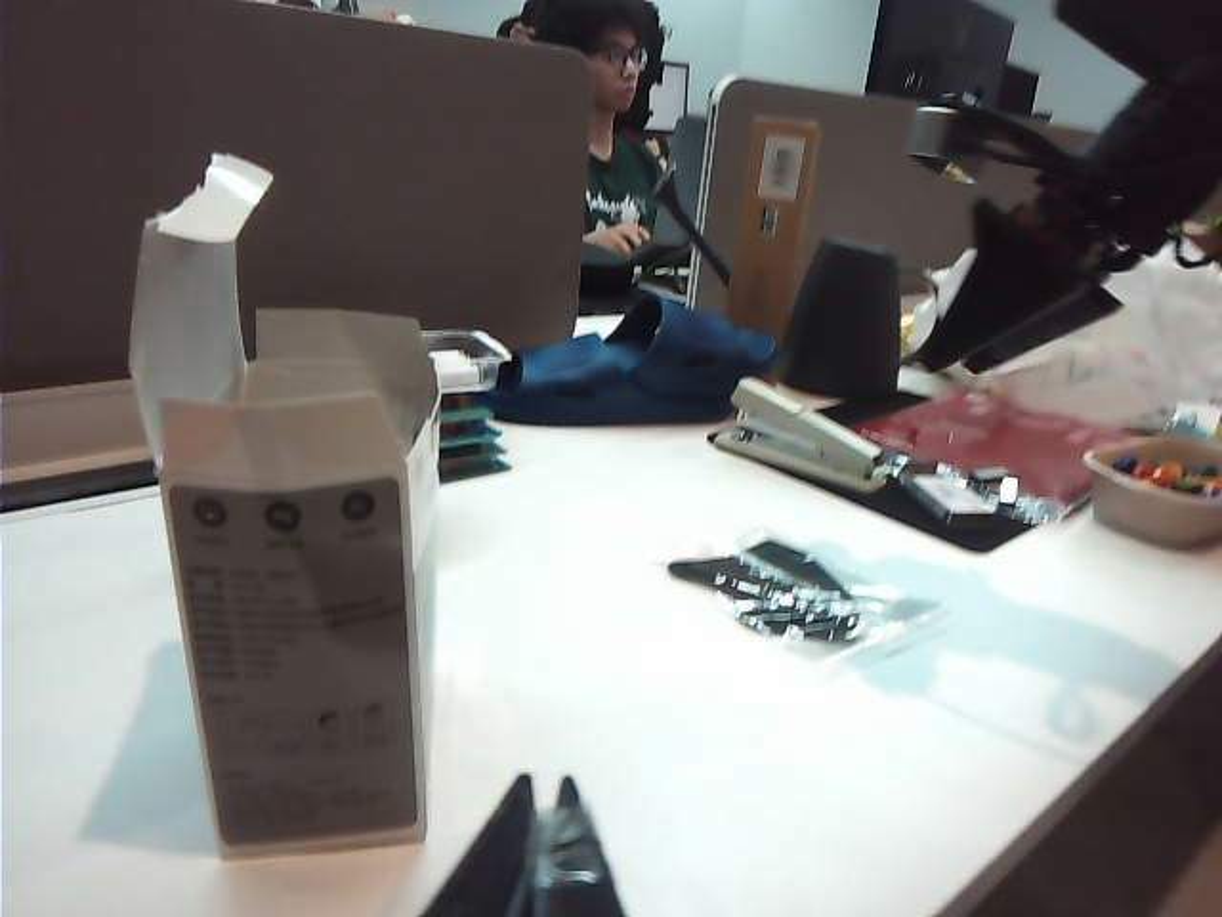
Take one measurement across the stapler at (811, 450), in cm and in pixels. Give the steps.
Real size ≈ 14.4 cm
Endpoints: (740, 413), (880, 486)
Size in pixels = √((880 − 740)² + (486 − 413)²) = 158 px
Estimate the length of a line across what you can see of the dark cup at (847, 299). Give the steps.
Real size ≈ 17.3 cm
Endpoints: (834, 394), (855, 243)
Size in pixels = √((855 − 834)² + (394 − 243)²) = 152 px
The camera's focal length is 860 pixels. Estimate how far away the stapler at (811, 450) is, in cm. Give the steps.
Depth = focal length × real size ÷ size in pixels = 860 × 14.4 ÷ 158 = 78.4 cm
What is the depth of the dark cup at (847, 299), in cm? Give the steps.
Depth = focal length × real size ÷ size in pixels = 860 × 17.3 ÷ 152 = 97.9 cm
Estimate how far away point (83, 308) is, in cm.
68.4
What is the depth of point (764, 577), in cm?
58.7
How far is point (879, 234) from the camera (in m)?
1.21
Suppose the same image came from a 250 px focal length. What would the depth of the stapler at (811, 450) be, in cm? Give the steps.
Depth = focal length × real size ÷ size in pixels = 250 × 14.4 ÷ 158 = 22.8 cm
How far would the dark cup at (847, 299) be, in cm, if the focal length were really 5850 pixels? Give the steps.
Depth = focal length × real size ÷ size in pixels = 5850 × 17.3 ÷ 152 = 665.8 cm
